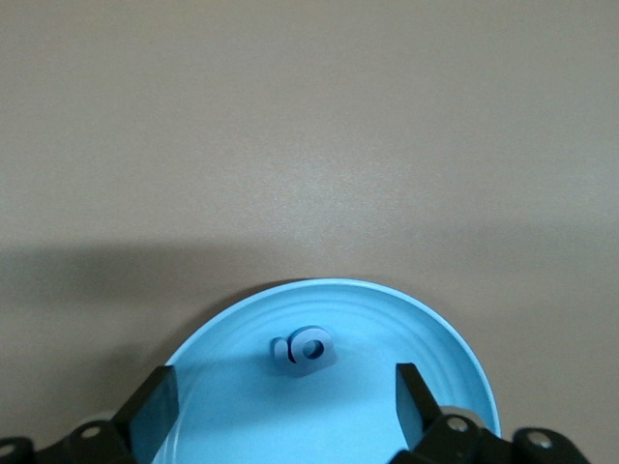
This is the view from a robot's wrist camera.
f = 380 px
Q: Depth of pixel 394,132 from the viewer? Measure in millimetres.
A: 222
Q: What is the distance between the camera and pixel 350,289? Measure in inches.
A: 7.7
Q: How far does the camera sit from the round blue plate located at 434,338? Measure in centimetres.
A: 20.7
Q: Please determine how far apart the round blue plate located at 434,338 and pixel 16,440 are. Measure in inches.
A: 7.2
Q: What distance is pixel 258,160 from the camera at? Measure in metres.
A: 0.207
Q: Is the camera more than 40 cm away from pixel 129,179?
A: No.
